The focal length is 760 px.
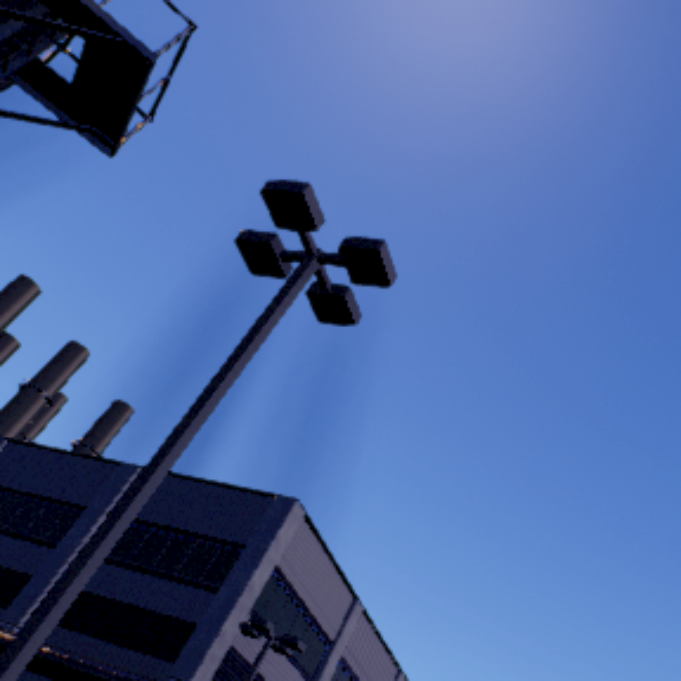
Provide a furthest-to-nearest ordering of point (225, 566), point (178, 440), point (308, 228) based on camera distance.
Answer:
point (225, 566), point (308, 228), point (178, 440)

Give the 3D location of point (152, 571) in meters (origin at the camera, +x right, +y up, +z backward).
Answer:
(-6.76, -8.90, -29.89)

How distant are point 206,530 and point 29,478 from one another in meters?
10.1

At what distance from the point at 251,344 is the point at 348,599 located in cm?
2711

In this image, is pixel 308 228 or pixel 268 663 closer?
pixel 308 228

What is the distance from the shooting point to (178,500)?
32.2m

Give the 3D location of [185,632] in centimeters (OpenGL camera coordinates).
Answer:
(-514, -1039, -2732)

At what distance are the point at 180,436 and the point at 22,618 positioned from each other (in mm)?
24643

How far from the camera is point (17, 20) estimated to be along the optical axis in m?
11.2

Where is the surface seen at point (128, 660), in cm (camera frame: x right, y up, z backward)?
(-701, -1125, -2725)

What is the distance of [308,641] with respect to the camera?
32.2m

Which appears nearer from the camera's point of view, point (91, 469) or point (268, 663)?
point (268, 663)

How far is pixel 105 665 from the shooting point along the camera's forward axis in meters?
25.9

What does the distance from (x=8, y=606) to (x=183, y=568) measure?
22.5 feet

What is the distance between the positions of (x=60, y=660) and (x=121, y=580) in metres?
4.03

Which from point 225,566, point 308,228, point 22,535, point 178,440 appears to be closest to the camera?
point 178,440

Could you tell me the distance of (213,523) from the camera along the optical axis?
101ft

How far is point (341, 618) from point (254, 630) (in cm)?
883

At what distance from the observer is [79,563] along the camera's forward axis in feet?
27.3

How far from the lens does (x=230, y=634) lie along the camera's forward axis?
89.0ft

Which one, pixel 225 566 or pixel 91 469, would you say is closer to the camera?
pixel 225 566

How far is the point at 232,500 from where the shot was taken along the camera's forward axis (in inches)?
1230

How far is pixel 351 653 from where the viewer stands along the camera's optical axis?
35.2 meters
